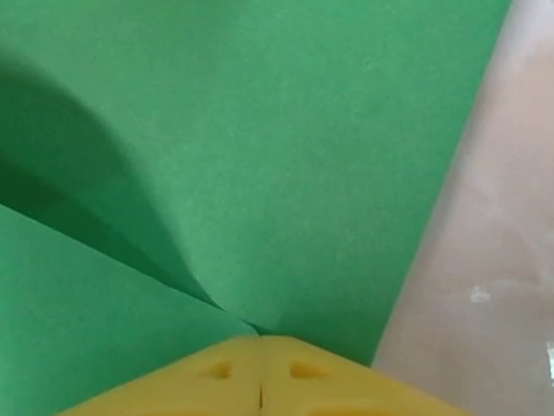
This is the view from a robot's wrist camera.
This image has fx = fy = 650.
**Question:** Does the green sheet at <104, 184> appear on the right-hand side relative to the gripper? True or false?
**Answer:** False

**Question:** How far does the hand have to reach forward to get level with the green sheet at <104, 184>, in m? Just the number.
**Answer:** 0.018

